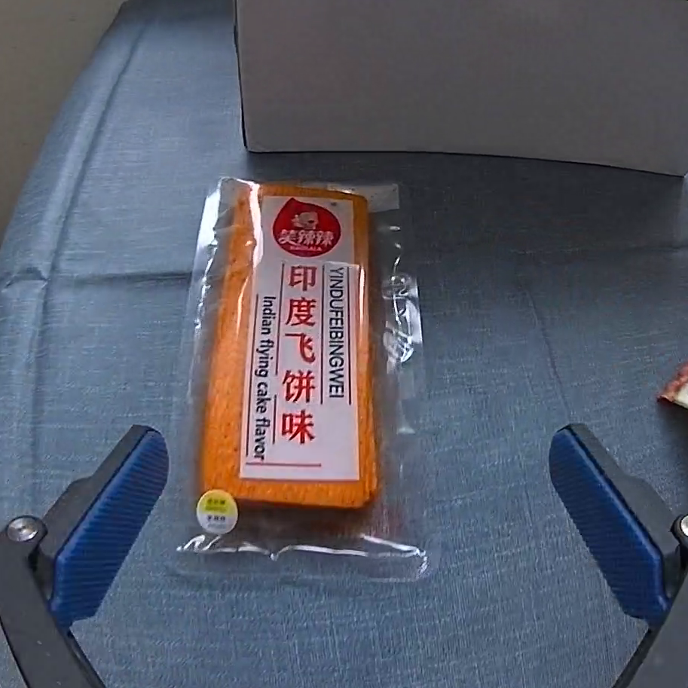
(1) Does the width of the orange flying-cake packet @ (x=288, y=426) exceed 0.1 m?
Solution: No.
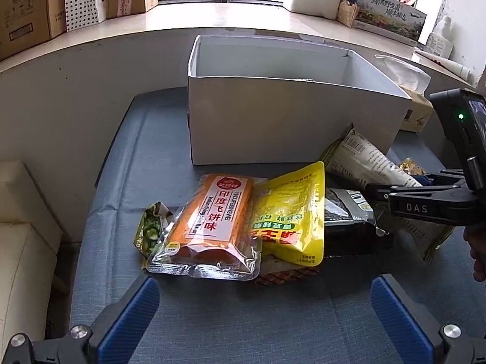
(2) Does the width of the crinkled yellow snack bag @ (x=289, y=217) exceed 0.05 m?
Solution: Yes.
